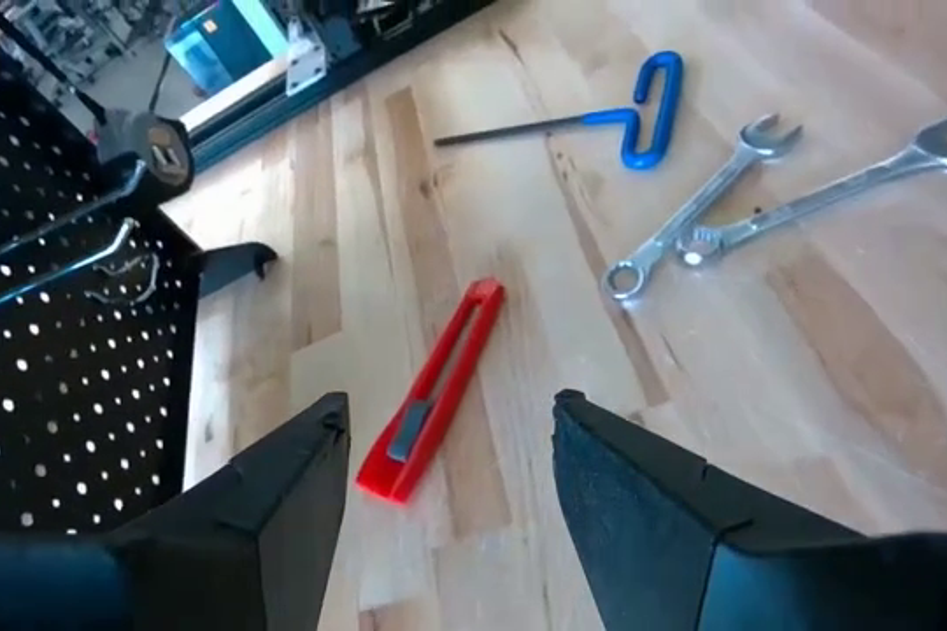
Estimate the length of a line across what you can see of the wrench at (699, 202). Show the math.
True span ≈ 12.7 cm
Endpoints: (606, 292), (770, 134)
Span in pixels = sqrt((770 - 606)^2 + (292 - 134)^2) = 228 px
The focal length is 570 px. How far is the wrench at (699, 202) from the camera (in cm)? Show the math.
Distance from the camera = focal length * true span / span in pixels = 570 * 12.7 / 228 = 31.8 cm
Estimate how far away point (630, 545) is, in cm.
7.6
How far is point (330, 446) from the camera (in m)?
0.084
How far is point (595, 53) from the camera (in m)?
0.431
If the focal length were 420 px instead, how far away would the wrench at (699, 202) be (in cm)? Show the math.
Distance from the camera = focal length * true span / span in pixels = 420 * 12.7 / 228 = 23.4 cm
